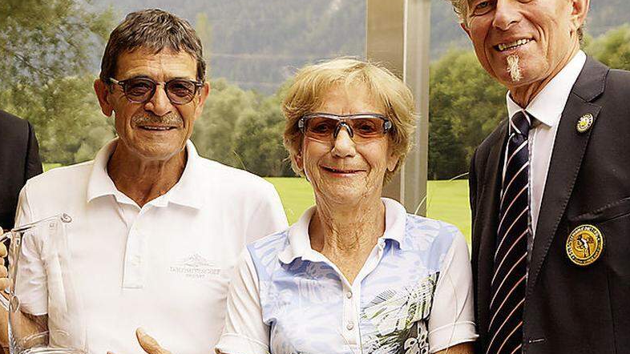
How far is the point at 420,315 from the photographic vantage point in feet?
7.54

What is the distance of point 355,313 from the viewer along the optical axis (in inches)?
89.3

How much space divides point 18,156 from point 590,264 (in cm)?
164

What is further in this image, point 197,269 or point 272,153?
point 272,153

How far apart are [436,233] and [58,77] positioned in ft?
19.0

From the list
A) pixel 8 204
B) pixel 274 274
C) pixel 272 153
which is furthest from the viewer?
pixel 272 153

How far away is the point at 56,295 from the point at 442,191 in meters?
3.67

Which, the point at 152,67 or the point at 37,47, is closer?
the point at 152,67

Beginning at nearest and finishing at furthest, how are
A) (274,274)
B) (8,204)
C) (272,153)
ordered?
(274,274)
(8,204)
(272,153)

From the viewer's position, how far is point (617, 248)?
217 centimetres

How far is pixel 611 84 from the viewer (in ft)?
7.59

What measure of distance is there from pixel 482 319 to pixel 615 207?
0.40 m

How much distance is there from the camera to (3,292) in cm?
259

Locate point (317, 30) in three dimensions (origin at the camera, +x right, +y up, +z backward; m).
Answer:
(0.01, 1.01, -7.07)

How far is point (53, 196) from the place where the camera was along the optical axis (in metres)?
2.68

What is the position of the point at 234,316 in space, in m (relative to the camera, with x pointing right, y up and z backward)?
(-0.18, -0.32, -2.36)

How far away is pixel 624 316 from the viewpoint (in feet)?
7.17

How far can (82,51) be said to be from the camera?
25.2ft

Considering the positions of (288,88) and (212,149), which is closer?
(288,88)

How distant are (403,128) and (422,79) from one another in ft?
5.32

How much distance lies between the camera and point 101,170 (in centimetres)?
266

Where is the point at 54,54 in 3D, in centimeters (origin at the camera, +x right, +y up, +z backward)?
(-196, 93, -770)

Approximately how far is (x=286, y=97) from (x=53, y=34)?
5650 millimetres
